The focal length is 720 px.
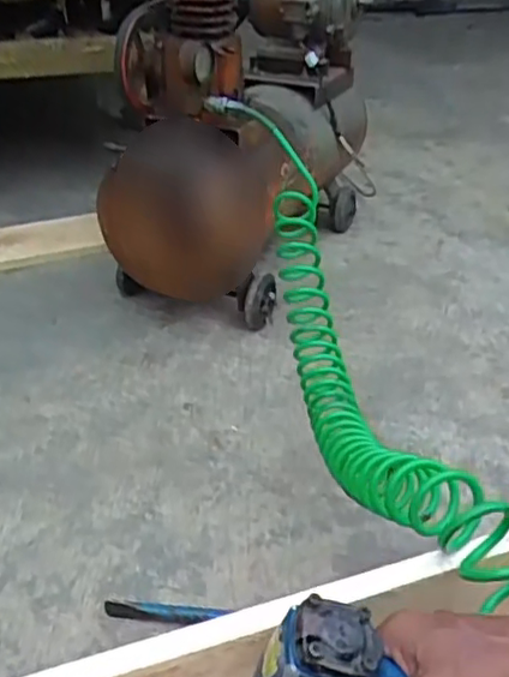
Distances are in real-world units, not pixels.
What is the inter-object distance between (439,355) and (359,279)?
260 millimetres

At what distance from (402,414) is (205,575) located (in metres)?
0.396

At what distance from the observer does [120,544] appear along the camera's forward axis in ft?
2.659

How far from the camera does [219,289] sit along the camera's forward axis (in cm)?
125.0

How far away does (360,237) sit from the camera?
4.961 ft

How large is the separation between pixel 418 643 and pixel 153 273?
86.6 centimetres

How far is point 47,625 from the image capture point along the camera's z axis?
724mm

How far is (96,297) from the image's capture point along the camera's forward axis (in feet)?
4.126

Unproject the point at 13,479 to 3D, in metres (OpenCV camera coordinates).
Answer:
(-0.301, 0.177, 0.889)

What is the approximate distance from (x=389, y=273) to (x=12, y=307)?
687 millimetres

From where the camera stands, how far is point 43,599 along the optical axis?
2.453 feet

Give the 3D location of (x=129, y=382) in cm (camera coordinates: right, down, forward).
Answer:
(-18.6, 6.5, 106.0)

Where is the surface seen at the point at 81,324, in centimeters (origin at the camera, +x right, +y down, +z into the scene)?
(-28.6, -2.2, 118.2)

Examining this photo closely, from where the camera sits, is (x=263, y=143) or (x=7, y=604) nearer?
(x=7, y=604)

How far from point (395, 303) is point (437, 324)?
0.282 feet

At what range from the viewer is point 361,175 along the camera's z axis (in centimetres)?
165.5

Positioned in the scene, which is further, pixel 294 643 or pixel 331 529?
pixel 331 529

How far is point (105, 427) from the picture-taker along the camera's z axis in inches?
38.15

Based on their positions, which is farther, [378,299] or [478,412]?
[378,299]

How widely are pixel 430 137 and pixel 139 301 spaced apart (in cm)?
129.7

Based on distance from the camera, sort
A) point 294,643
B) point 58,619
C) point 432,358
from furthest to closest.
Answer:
1. point 432,358
2. point 58,619
3. point 294,643

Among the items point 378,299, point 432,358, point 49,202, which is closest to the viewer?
point 432,358

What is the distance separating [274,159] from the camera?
1115mm
